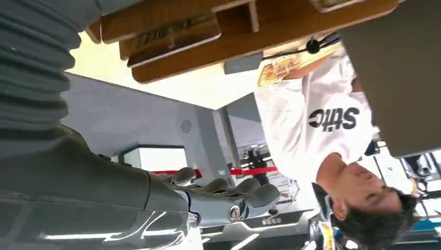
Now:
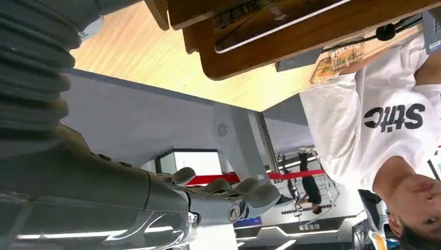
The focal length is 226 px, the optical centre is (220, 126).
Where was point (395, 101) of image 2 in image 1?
[334, 105]
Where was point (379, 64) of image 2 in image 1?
[321, 71]
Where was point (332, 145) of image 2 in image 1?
[281, 141]
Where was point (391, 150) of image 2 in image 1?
[331, 147]
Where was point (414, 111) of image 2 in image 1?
[349, 113]
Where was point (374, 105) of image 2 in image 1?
[317, 108]
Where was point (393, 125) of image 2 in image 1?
[333, 126]
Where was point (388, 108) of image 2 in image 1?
[328, 110]
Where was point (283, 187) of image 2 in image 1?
hidden
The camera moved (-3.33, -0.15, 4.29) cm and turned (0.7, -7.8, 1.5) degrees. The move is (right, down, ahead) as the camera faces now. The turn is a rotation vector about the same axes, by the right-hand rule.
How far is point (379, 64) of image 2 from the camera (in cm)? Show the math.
Same point in image 1: (321, 71)
Lens distortion: small
With the camera's turn undone = (321, 71) rotated by (-0.7, 7.8, -1.5) degrees = (359, 67)
Parallax in x = 359 - 379 = -20 px
Pixels from centre = 359 - 220 = 139 px
Depth = (focal length * move right - pixels from centre * move ahead) / parallax = (226 * (-3.33) - 139 * 4.29) / (-20) = (-752.58 - 596.31) / (-20) = -1348.89 / (-20) = 67.4 cm
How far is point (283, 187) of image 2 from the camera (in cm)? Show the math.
Same point in image 1: hidden, so can't triangulate
Estimated depth ~ 677.1 cm
